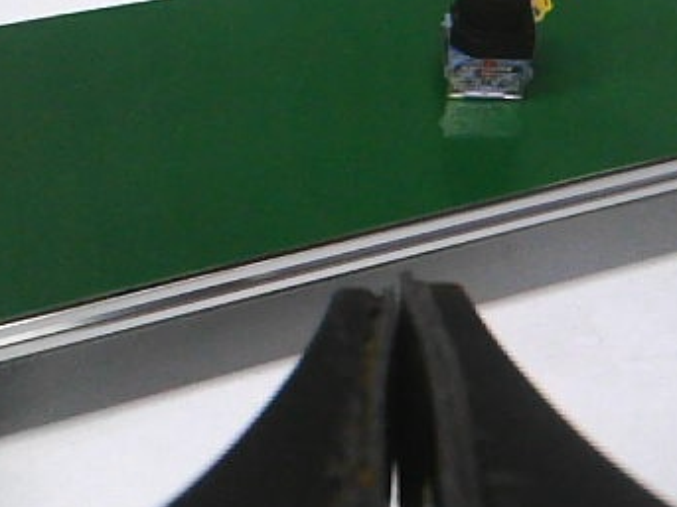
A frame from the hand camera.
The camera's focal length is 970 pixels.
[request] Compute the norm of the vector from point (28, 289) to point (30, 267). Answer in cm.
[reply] 0.9 centimetres
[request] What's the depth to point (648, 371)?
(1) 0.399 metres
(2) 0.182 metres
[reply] (1) 0.399 metres
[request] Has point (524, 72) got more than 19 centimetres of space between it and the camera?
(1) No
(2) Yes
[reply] (2) Yes
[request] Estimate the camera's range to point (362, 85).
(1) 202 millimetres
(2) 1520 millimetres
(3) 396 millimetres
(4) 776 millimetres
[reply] (3) 396 millimetres
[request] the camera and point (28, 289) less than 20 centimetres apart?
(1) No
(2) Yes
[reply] (1) No
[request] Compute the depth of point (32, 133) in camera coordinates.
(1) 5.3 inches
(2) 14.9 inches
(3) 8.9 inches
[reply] (2) 14.9 inches
